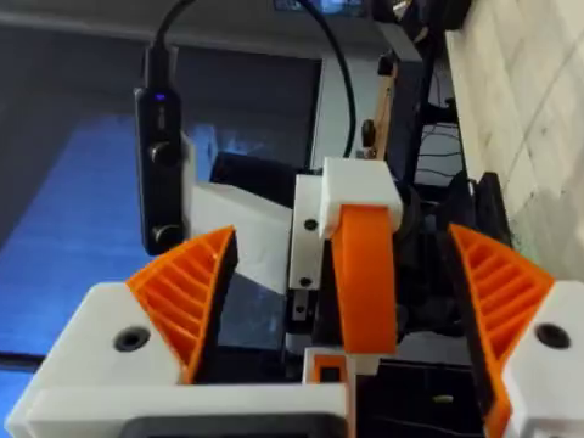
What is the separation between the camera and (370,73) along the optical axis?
3.046 metres

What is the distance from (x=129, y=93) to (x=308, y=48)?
1.181 m

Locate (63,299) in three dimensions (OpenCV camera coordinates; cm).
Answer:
(-107.9, 38.5, 222.4)

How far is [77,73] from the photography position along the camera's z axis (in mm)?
2842

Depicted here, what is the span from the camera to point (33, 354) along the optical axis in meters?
2.116

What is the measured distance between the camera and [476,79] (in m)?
0.552

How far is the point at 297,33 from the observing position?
301.8 centimetres

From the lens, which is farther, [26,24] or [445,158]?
[26,24]

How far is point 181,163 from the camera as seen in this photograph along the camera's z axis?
31.5cm

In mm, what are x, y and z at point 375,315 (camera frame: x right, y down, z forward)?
(34, 39, 178)

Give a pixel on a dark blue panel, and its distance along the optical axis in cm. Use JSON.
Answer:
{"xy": [45, 208], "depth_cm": 243.9}

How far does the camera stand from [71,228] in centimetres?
239.0

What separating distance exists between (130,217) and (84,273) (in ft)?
1.156

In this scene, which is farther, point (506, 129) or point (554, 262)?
point (506, 129)

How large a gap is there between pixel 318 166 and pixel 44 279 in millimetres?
1547

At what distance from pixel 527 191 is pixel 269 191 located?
0.234 metres

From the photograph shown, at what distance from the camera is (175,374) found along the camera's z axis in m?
0.164

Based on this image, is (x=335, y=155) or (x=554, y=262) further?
(x=335, y=155)
